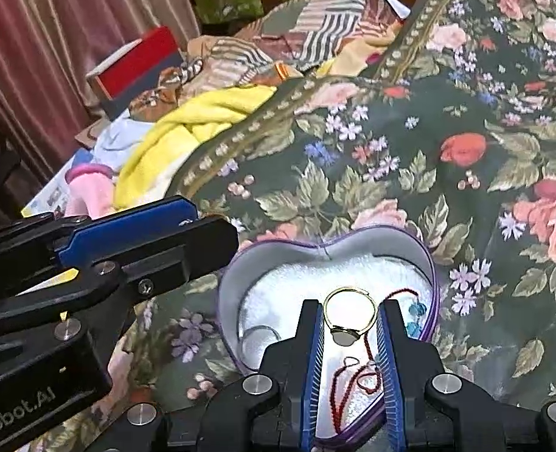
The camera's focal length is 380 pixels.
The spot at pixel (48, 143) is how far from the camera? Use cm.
139.0 cm
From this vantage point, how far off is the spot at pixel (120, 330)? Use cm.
9.1 cm
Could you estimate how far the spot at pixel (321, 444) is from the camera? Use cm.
12.6 cm
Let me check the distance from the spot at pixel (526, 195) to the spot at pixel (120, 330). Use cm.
19.2 cm
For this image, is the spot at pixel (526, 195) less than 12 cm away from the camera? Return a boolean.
false
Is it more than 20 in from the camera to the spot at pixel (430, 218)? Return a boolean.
false
